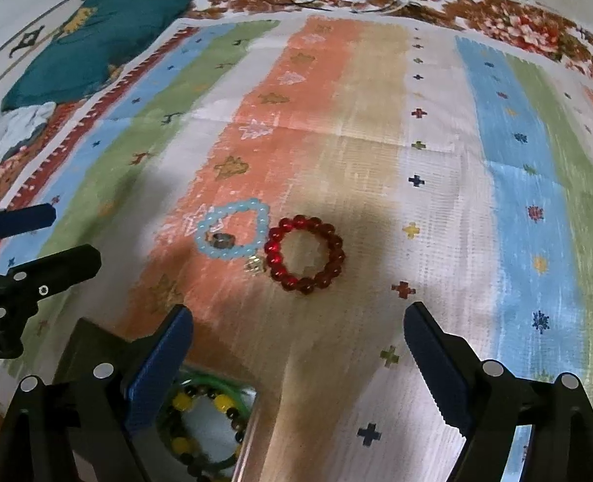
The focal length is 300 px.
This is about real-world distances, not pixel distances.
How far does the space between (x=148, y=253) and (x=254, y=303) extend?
4.76 inches

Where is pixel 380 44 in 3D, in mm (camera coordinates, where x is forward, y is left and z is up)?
(443, -150, 354)

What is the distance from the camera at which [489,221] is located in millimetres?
243

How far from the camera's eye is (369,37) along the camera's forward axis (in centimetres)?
45.9

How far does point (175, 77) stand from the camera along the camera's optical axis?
0.455 metres

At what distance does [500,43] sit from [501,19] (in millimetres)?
138

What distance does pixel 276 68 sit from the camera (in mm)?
423

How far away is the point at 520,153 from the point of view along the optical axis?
0.925 feet

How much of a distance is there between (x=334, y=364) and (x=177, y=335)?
13.6cm

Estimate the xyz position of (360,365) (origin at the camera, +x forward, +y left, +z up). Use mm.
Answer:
(195, -45, -88)

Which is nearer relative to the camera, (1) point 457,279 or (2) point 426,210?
(1) point 457,279

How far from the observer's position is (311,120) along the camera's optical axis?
1.124 ft

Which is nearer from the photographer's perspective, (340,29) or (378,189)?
(378,189)

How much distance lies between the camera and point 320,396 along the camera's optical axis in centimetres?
19.1

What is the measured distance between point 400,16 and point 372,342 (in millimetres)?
686

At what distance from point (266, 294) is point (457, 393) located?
7.13 inches

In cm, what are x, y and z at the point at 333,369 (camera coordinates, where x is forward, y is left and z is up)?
(19.9, -2.6, -9.1)

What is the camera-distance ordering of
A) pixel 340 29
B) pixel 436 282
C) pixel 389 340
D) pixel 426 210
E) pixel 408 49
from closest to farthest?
pixel 389 340
pixel 436 282
pixel 426 210
pixel 408 49
pixel 340 29

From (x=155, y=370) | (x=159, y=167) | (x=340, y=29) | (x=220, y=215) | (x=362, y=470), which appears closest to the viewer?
(x=155, y=370)

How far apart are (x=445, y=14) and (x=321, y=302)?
74.0 centimetres

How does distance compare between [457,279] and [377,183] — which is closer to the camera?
[457,279]

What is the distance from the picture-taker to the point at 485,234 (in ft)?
0.779

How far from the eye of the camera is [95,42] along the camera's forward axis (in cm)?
48.5
